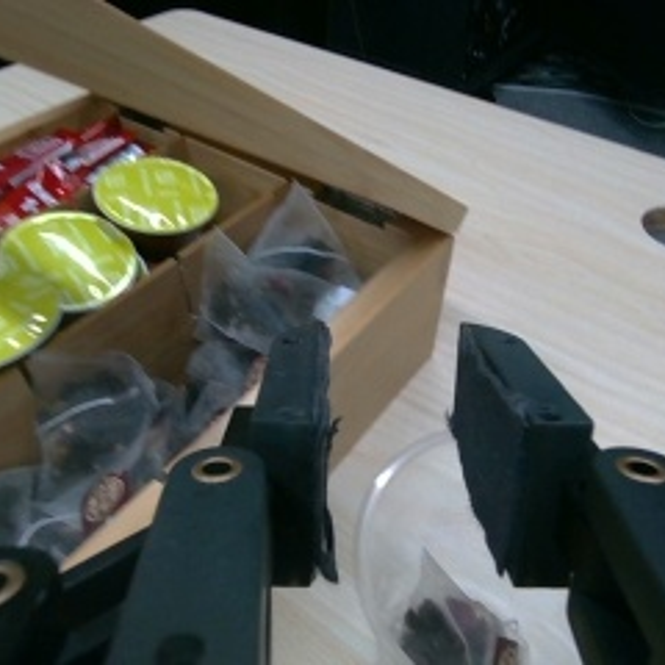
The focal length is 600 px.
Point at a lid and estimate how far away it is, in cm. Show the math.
Position in the image: (73, 37)
Edges: (160, 117), (187, 50)
Apparent size = √((187 - 160)² + (117 - 50)²) = 72 px
Real size ≈ 1.3 cm
Depth = focal length · real size / apparent size = 600 · 1.3 / 72 = 10.8 cm
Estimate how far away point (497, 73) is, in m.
1.881
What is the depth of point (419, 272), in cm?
23.4
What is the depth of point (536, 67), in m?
2.099
